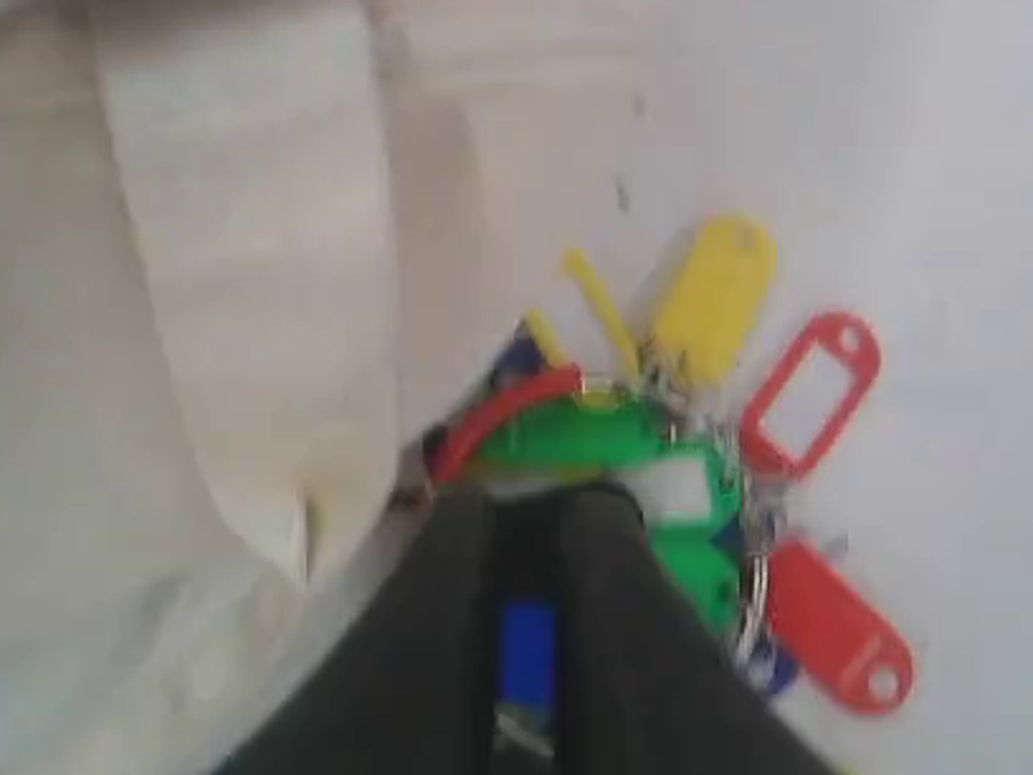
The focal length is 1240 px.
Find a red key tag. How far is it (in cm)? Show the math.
Position in the image: (813, 391)
Edge pixels: (759, 469), (863, 322)
Size in pixels = sqrt((863 - 759)^2 + (469 - 322)^2) = 180 px
Real size: about 5.1 cm
Depth = focal length * real size / size in pixels = 1240 * 5.1 / 180 = 35.1 cm
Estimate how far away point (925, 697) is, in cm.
32.1
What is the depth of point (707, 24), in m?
0.361
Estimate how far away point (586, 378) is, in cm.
32.3
